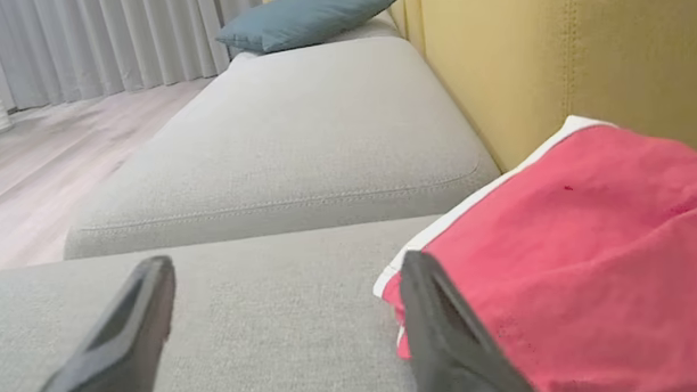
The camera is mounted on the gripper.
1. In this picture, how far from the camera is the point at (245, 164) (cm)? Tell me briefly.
The point at (245, 164) sits 70.5 cm from the camera.
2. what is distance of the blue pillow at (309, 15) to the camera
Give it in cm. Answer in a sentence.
The camera's distance to the blue pillow at (309, 15) comes out to 170.3 cm.
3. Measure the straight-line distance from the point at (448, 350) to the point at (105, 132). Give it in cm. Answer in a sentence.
The point at (105, 132) lies at a distance from the point at (448, 350) of about 289.7 cm.
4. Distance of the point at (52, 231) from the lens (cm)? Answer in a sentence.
Measured from the camera, the point at (52, 231) is 157.4 cm away.
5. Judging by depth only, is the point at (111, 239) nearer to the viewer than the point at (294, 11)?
Yes
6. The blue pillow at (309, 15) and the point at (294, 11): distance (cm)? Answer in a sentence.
From the blue pillow at (309, 15) to the point at (294, 11) it is 7.4 cm.
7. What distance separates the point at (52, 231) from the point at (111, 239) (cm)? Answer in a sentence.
The estimated distance from the point at (111, 239) to the point at (52, 231) is 109.5 cm.
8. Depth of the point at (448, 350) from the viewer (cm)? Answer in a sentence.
The z-distance from the camera to the point at (448, 350) is 8.4 cm.
